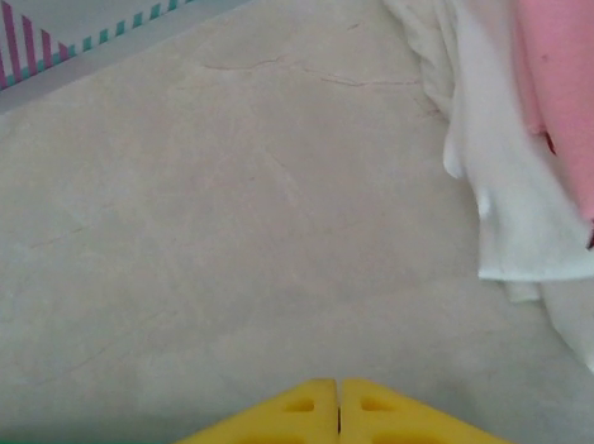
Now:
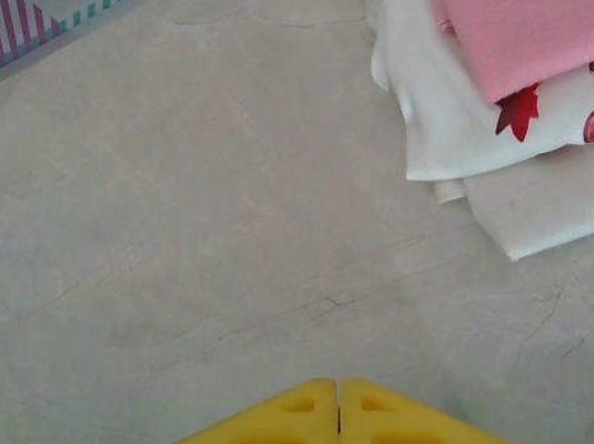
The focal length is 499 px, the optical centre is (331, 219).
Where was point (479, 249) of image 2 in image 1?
[552, 352]
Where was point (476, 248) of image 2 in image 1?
[549, 351]
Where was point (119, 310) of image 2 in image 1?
[152, 385]
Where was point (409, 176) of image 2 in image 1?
[482, 273]
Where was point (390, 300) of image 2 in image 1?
[456, 399]
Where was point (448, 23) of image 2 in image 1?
[543, 129]
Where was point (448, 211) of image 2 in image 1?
[518, 308]
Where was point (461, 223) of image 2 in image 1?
[532, 321]
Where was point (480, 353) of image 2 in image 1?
out of view
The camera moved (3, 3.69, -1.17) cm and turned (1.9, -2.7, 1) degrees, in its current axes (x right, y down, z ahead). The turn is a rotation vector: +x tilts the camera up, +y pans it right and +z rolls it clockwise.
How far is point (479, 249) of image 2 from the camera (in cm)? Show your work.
Match in image 1: (552, 352)
Lens distortion: small
Without the rotation = (552, 352) rotated by (-1.9, 2.7, -1) degrees = (586, 369)
Shift in y = 369 - 249 = 120 px
Pixels from centre = 369 - 219 = 150 px
Depth = (focal length × move down - pixels from centre × move ahead) / shift = (499 × 3.69 - 150 × (-1.17)) / 120 = (1841.31 - (-175.5)) / 120 = 2016.81 / 120 = 16.8 cm
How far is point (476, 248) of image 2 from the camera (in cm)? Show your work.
Match in image 1: (549, 351)
Lens distortion: small
Without the rotation = (549, 351) rotated by (-1.9, 2.7, -1) degrees = (582, 368)
Shift in y = 368 - 248 = 120 px
Pixels from centre = 368 - 219 = 149 px
Depth = (focal length × move down - pixels from centre × move ahead) / shift = (499 × 3.69 - 149 × (-1.17)) / 120 = (1841.31 - (-174.33)) / 120 = 2015.64 / 120 = 16.8 cm
